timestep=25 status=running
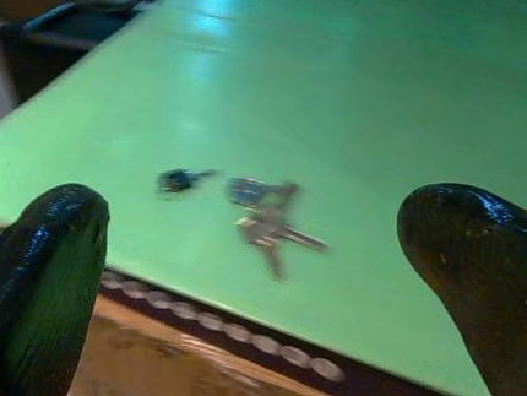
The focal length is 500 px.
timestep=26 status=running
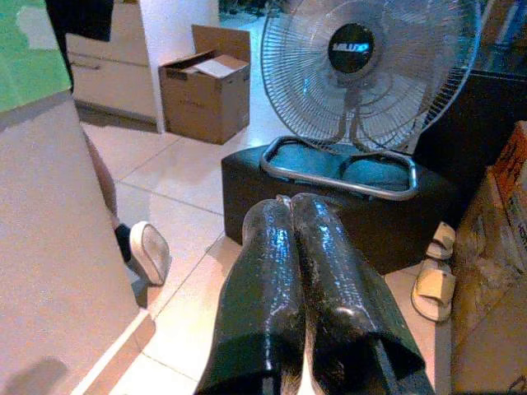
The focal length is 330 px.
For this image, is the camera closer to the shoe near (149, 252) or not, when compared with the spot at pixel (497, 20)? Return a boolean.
True
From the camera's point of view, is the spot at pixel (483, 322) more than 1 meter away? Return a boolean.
False
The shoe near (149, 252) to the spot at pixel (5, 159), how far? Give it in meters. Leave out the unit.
0.428
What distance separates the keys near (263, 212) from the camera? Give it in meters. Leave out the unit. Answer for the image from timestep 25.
0.325
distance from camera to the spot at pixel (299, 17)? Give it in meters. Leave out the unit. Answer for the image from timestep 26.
0.692
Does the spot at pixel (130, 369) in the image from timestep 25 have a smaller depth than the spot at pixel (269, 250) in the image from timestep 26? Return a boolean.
False
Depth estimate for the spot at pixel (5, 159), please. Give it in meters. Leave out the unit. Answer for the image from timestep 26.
0.402
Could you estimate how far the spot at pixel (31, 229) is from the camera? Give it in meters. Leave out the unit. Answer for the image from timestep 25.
0.075
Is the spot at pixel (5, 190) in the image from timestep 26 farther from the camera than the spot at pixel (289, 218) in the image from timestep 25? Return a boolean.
True
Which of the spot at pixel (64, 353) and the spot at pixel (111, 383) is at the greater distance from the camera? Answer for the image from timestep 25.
spot at pixel (111, 383)
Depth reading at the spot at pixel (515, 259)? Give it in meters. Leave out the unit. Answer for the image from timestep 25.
0.075
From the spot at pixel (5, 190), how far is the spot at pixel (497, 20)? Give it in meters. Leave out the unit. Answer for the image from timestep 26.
1.296
